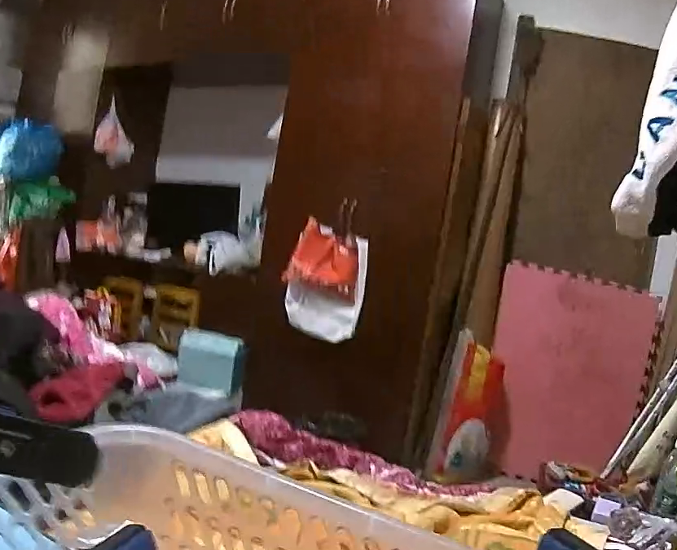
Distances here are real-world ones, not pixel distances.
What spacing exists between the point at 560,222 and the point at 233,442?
1950 mm

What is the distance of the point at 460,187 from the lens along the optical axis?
243.9 cm

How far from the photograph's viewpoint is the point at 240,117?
3195mm

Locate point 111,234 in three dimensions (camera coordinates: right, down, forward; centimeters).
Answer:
(-118.0, -24.4, 303.4)

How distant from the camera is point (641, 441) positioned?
5.261 ft

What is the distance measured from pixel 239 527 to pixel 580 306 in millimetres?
2464

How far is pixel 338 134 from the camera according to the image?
2.513 m

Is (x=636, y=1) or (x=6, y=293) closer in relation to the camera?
(x=6, y=293)

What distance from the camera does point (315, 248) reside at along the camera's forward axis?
8.160 ft

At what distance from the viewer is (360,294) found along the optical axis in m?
2.430

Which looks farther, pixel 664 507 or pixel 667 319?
pixel 667 319

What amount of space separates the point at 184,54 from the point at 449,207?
1522 mm

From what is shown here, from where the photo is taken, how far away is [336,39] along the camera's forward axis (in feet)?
8.240

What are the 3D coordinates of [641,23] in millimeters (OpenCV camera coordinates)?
(1425, -1283, 2508)

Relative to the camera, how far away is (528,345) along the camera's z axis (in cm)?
258.5

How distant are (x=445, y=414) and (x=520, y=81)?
5.245ft

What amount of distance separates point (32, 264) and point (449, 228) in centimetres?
205.7

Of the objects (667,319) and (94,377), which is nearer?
(94,377)

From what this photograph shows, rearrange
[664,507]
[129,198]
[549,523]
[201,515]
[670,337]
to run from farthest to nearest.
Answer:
[129,198] > [670,337] > [664,507] > [549,523] > [201,515]

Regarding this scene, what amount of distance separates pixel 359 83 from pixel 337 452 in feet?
5.569

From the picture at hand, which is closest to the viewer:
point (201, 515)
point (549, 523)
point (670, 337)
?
point (201, 515)

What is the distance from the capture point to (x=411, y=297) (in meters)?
2.393

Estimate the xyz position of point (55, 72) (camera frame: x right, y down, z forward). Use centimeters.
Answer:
(-164.3, -126.4, 319.5)
